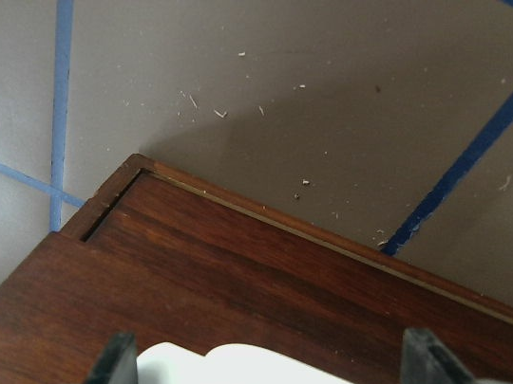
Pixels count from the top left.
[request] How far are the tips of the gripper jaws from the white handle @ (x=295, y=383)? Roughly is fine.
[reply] 2 cm
